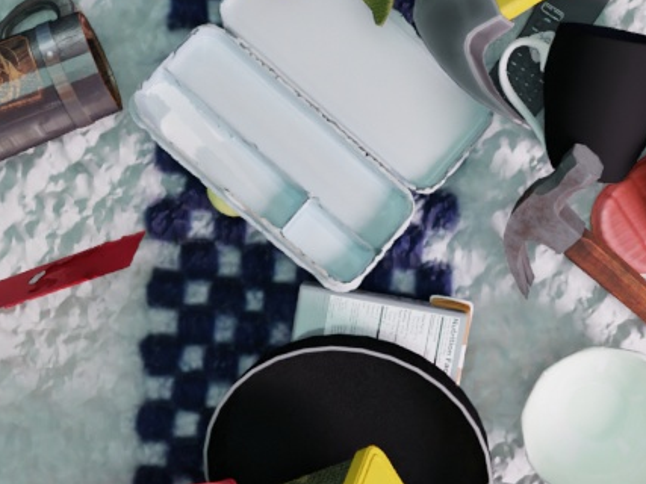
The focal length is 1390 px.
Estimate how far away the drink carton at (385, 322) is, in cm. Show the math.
Opposite edges: (295, 308), (468, 342)
Actual span ≈ 12.7 cm
Apparent span = √((468 − 295)² + (342 − 308)²) = 176 px
Depth = focal length × actual span ÷ apparent span = 1390 × 12.7 ÷ 176 = 100.3 cm
